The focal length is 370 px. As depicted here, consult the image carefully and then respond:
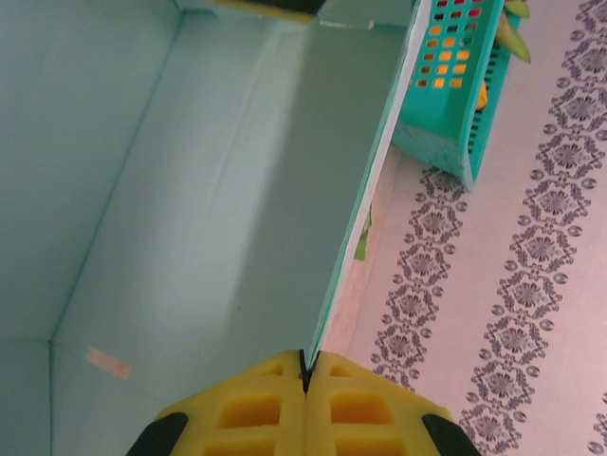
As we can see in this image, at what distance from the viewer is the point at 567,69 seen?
0.462 m

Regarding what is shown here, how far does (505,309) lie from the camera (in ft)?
1.551

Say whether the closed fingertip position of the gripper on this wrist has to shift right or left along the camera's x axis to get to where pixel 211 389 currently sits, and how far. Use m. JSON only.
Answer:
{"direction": "left", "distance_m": 0.019}

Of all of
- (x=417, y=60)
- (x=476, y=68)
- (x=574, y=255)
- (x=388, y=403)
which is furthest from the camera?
(x=574, y=255)

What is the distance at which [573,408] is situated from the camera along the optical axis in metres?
0.437

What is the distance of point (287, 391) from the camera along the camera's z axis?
70 millimetres

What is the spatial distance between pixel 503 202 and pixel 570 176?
8.0cm

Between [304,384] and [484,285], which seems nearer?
[304,384]

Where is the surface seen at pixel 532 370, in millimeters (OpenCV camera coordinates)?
(283, 170, 456)

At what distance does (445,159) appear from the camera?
380 mm

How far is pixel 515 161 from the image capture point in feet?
1.574

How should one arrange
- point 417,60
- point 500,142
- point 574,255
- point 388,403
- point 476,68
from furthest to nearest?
point 500,142 > point 574,255 > point 417,60 > point 476,68 > point 388,403

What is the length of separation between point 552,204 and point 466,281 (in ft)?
0.463

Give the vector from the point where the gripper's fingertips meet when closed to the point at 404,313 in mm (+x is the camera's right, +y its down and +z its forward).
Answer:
(141, 78, 430)

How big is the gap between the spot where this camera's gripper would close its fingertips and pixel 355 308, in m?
0.439

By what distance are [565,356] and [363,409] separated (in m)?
0.494

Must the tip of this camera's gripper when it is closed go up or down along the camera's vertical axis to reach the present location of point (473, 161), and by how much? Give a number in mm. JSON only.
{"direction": "up", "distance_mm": 127}

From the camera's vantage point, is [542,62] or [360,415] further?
[542,62]

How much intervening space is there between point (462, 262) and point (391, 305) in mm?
113

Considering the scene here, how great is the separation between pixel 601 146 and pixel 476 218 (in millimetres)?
162

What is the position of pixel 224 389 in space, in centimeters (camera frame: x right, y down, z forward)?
(-1.5, 3.0, 7.2)

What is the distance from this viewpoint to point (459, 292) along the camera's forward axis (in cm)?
49.7

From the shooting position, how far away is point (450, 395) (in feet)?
1.616

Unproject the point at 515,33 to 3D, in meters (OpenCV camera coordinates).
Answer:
(0.250, -0.233, 0.435)

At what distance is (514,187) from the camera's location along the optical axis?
478 millimetres

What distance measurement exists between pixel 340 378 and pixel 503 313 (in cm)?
47.5

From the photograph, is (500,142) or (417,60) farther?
(500,142)
